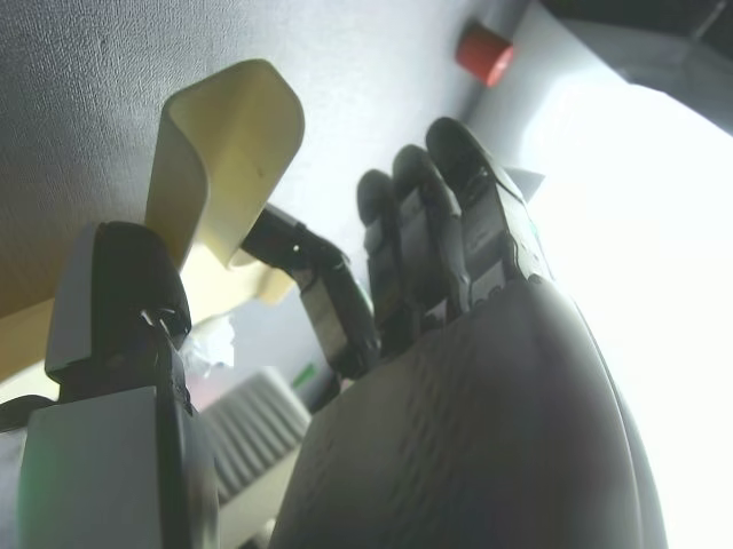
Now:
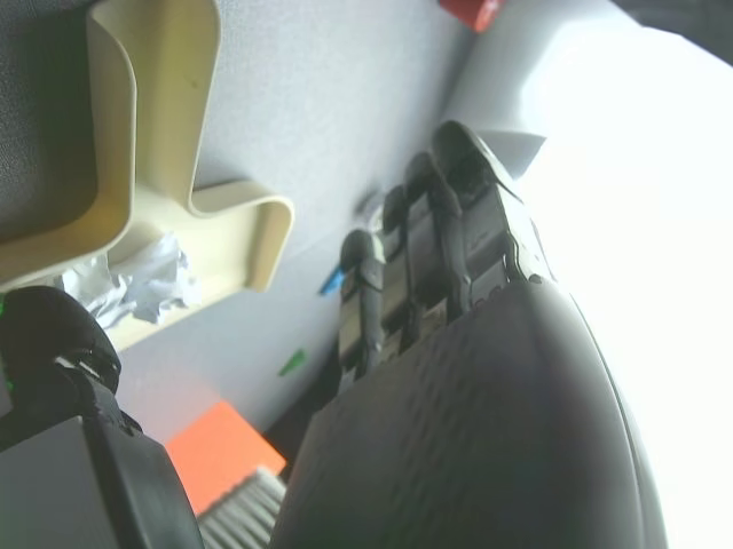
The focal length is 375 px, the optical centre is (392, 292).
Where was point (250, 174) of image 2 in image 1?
[291, 206]
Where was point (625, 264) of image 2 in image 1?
[619, 290]
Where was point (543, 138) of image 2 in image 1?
[543, 176]
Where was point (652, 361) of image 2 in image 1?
[645, 383]
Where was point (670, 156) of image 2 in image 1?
[657, 194]
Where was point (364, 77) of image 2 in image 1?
[389, 124]
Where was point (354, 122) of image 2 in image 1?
[378, 161]
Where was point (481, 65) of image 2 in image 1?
[489, 111]
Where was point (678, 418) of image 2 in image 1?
[671, 438]
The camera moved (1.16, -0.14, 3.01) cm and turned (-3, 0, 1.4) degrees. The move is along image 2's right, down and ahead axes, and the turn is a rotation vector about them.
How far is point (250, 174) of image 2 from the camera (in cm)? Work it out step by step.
In image 1: (291, 206)
Lens distortion: small
Without the rotation = (291, 206) rotated by (3, 0, -1.4) degrees = (287, 188)
Shift in x = 287 - 250 = 37 px
Pixels from centre = 287 - 392 = -105 px
Depth = (focal length · move right - pixels from centre · move ahead) / shift = (375 · 1.16 - (-105) · 3.01) / 37 = (435 - (-316.05)) / 37 = 751.05 / 37 = 20.3 cm
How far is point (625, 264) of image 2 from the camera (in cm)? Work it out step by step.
In image 1: (619, 290)
Lens distortion: small
Without the rotation = (619, 290) rotated by (3, 0, -1.4) degrees = (619, 265)
Shift in x = 619 - 625 = -6 px, too small to triangulate
Depth by eye ≈ 37.1 cm
